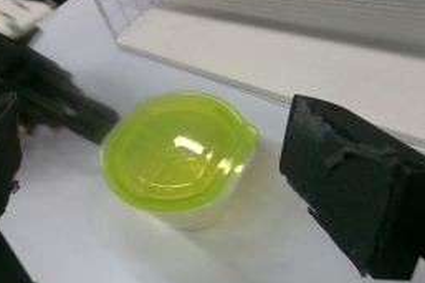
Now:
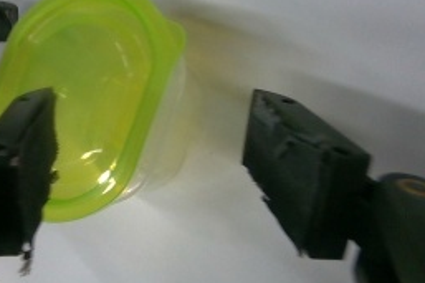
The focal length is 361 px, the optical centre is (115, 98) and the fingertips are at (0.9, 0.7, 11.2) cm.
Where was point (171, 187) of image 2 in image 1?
[209, 232]
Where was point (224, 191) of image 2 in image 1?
[248, 239]
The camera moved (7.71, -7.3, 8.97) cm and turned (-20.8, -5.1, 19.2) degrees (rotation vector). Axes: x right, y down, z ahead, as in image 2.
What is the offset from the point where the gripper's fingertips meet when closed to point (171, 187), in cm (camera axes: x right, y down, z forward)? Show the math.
Same point in image 1: (209, 232)
Lens distortion: small
With the camera's turn undone = (209, 232) rotated by (20.8, 5.1, -19.2) degrees = (255, 57)
Parallax in y = 57 - 187 = -130 px
Pixels from centre = 57 - 98 = -41 px
Depth = (focal length * move down - pixels from centre * move ahead) / parallax = (361 * (-7.3) - (-41) * 8.97) / (-130) = (-2635.3 - (-367.77)) / (-130) = -2267.53 / (-130) = 17.4 cm
Right of the camera = (x - centre x) * depth / focal length = (171 - 115) * 17.4 / 361 = 2.7 cm
Down from the camera = (y - centre y) * depth / focal length = (187 - 98) * 17.4 / 361 = 4.3 cm
From the fingertips = (right, down, depth) - fingertips = (2.7, 4.3, 17.4) - (0.9, 0.7, 11.2) = (1.8, 3.6, 6.2) cm
Would the fingertips close on that exact spot? no
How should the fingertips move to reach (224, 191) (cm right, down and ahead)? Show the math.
Same point in image 1: (248, 239)
Lens distortion: small
With the camera's turn undone = (248, 239) rotated by (20.8, 5.1, -19.2) degrees = (295, 51)
Parallax in y = 51 - 191 = -140 px
Pixels from centre = 51 - 98 = -47 px
Depth = (focal length * move down - pixels from centre * move ahead) / parallax = (361 * (-7.3) - (-47) * 8.97) / (-140) = (-2635.3 - (-421.59)) / (-140) = -2213.71 / (-140) = 15.8 cm
Right of the camera = (x - centre x) * depth / focal length = (224 - 115) * 15.8 / 361 = 4.8 cm
Down from the camera = (y - centre y) * depth / focal length = (191 - 98) * 15.8 / 361 = 4.1 cm
From the fingertips = (right, down, depth) - fingertips = (4.8, 4.1, 15.8) - (0.9, 0.7, 11.2) = (3.9, 3.4, 4.6) cm
Would the fingertips close on that exact spot? no
